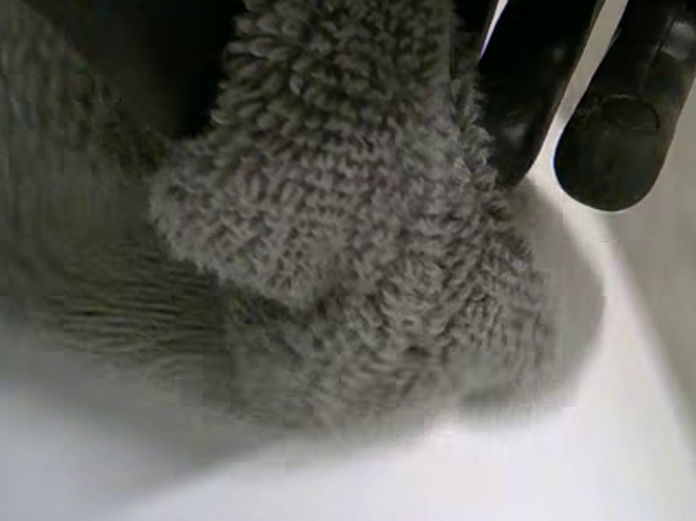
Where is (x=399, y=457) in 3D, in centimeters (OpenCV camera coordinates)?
(2.7, 10.3, 36.5)

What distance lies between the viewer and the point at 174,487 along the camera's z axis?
29.4cm

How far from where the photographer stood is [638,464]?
0.48 metres

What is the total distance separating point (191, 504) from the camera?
29.6cm

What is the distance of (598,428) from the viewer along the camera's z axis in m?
0.47

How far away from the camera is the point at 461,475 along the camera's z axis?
0.39 metres

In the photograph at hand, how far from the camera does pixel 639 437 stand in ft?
1.62

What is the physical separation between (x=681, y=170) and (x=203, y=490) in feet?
1.63

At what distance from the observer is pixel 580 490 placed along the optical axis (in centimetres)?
44.0

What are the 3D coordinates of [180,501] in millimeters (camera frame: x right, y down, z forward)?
(-68, 99, 294)

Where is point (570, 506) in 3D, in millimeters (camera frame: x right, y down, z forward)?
(140, 154, 431)

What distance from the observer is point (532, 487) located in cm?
41.6

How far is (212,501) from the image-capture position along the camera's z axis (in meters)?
0.30
